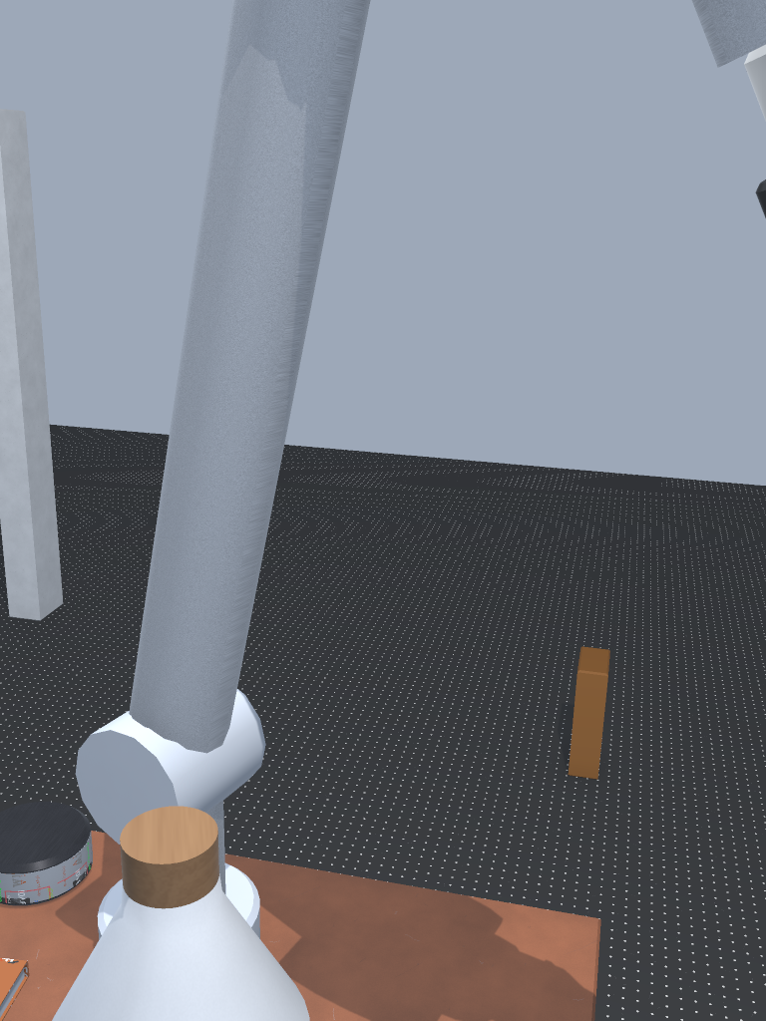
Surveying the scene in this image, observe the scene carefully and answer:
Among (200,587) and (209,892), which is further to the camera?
(200,587)

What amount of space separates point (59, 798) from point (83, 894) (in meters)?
1.691

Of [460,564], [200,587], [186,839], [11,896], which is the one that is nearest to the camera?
[186,839]

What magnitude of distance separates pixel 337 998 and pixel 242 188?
1.638 ft

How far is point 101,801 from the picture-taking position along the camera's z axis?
0.656 m

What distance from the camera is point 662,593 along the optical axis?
3550 mm

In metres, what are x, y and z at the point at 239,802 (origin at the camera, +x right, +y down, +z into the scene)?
(-0.316, 0.644, 2.350)

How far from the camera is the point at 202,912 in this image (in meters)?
0.328

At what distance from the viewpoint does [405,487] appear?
4631mm

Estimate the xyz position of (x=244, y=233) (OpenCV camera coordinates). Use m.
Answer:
(-0.067, -0.133, 0.513)

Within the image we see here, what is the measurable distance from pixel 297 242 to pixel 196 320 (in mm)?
66

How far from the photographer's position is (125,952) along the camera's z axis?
0.326 meters

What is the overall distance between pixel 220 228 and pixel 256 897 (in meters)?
0.450

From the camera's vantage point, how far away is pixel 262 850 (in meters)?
2.191

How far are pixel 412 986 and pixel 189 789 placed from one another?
20.7 centimetres

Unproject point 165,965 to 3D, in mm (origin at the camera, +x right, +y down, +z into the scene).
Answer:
(-66, 138, 323)

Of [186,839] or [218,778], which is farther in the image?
[218,778]

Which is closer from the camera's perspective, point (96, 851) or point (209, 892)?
point (209, 892)

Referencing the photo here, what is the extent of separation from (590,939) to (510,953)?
60 mm

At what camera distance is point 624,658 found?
10.099ft

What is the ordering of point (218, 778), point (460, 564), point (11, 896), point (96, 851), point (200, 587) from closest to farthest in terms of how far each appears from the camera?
point (200, 587) < point (218, 778) < point (11, 896) < point (96, 851) < point (460, 564)

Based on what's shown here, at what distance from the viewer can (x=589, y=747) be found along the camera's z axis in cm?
244.5

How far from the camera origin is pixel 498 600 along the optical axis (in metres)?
3.460
